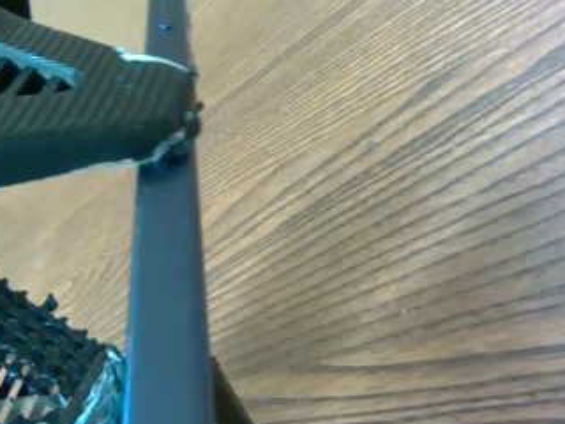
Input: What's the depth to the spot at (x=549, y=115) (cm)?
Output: 23.6 cm or so.
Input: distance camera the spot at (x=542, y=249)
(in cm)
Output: 21.9 cm, roughly.
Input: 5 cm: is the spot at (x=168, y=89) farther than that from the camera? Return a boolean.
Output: True
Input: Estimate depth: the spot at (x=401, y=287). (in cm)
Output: Roughly 25.4 cm from the viewpoint.
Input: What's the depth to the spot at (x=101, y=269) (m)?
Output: It's roughly 0.467 m from the lens.
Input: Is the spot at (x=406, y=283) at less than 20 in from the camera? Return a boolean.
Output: True
